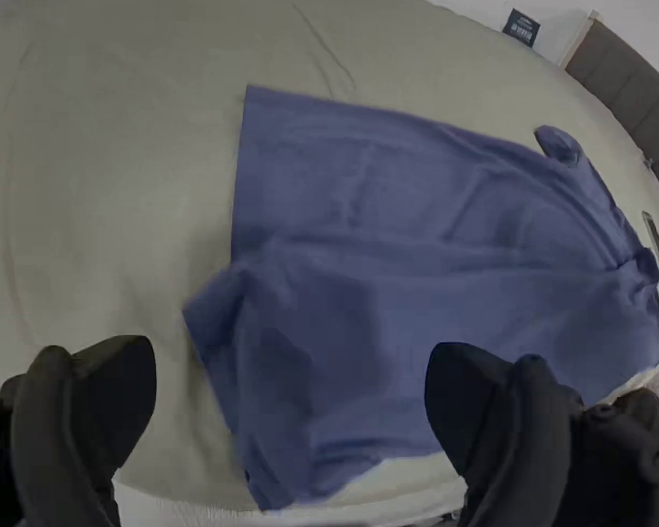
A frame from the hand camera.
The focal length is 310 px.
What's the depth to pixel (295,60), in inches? roughly 12.3 inches
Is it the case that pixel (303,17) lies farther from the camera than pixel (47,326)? yes
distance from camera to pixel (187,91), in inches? roughly 9.6 inches
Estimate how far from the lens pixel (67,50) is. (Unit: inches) roughly 8.8 inches
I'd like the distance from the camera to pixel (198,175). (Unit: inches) roughly 8.3 inches
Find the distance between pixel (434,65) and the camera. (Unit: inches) roughly 16.6 inches
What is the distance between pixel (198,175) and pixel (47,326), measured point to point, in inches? roughly 6.1 inches
